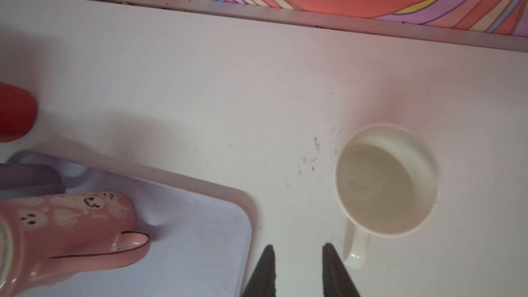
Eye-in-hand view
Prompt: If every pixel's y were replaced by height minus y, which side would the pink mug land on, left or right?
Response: left

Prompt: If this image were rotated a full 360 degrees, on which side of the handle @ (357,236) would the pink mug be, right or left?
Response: left

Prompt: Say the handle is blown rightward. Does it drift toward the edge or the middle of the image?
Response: the edge

